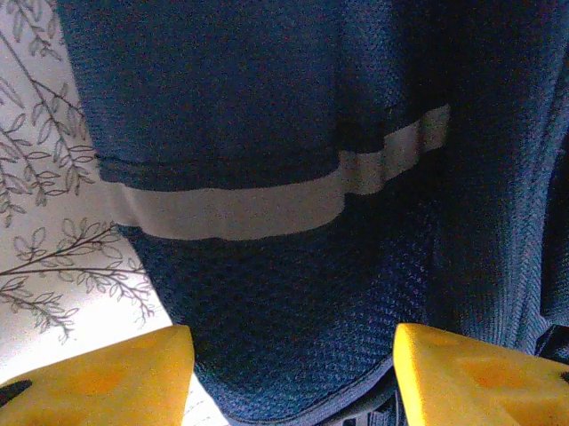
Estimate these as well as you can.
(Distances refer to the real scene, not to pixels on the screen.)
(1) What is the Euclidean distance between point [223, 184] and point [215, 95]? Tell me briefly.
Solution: Somewhere around 1.9 centimetres.
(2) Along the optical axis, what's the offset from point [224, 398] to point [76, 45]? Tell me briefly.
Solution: My estimate is -2.5 centimetres.
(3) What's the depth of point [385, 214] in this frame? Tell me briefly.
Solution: Its depth is about 10.0 centimetres.
